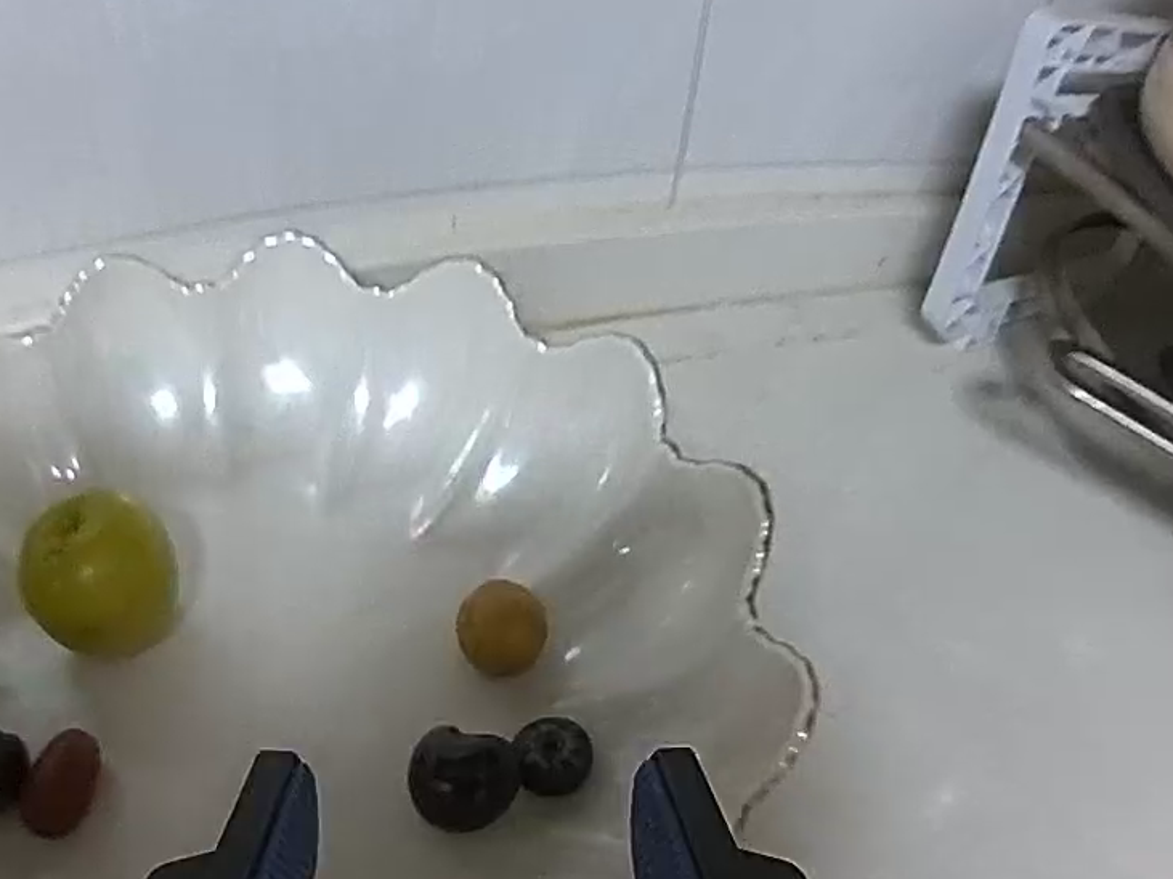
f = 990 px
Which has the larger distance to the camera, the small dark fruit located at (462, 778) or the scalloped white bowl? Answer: scalloped white bowl
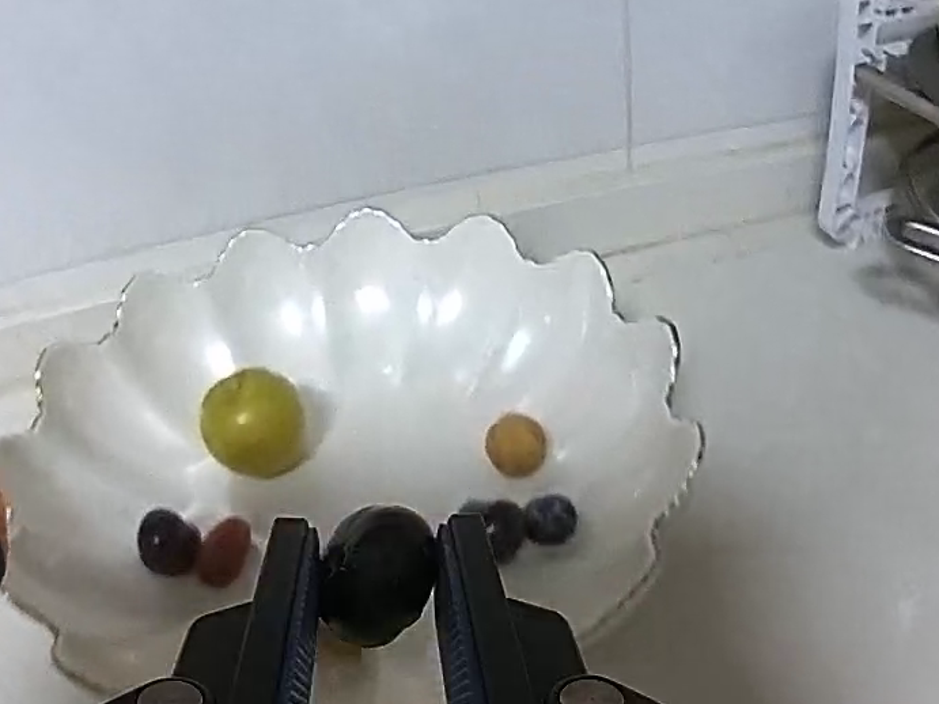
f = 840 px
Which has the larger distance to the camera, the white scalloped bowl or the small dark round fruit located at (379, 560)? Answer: white scalloped bowl
